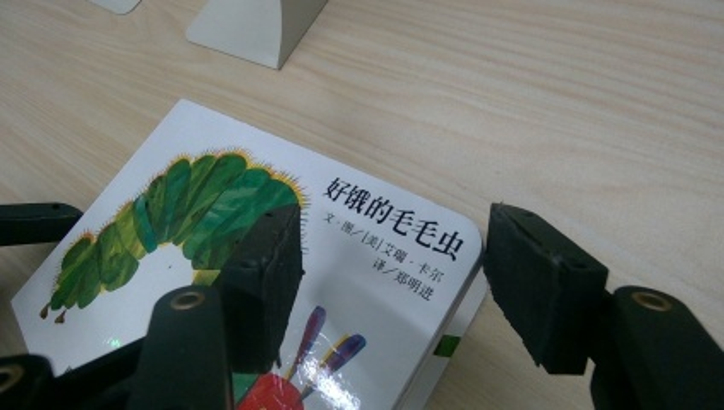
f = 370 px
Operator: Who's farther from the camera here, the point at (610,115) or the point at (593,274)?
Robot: point at (610,115)
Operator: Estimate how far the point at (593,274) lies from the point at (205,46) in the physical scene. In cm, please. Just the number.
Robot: 25
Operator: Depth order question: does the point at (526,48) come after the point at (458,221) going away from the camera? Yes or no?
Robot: Yes
